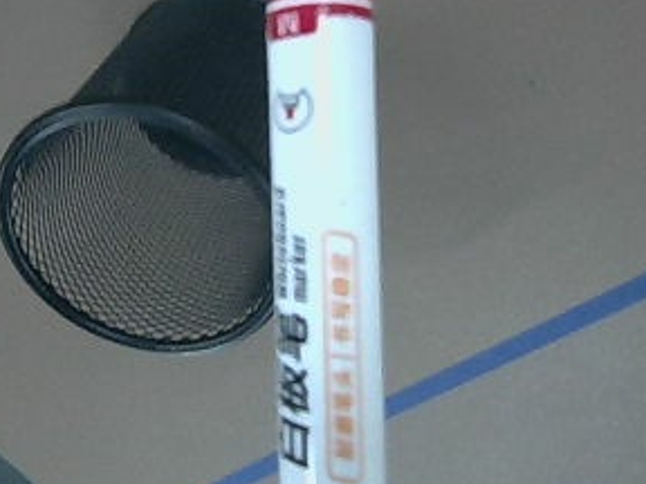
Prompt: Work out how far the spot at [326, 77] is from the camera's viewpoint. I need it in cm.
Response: The spot at [326, 77] sits about 12.7 centimeters away.

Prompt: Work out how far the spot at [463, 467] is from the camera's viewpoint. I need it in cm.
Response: The spot at [463, 467] sits about 47.0 centimeters away.

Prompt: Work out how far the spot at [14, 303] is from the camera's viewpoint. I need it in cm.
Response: The spot at [14, 303] sits about 46.7 centimeters away.

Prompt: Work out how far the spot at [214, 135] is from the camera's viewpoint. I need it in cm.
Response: The spot at [214, 135] sits about 27.6 centimeters away.

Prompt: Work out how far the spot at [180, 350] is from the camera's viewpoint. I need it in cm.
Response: The spot at [180, 350] sits about 32.5 centimeters away.

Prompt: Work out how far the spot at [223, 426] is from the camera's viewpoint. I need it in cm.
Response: The spot at [223, 426] sits about 48.6 centimeters away.

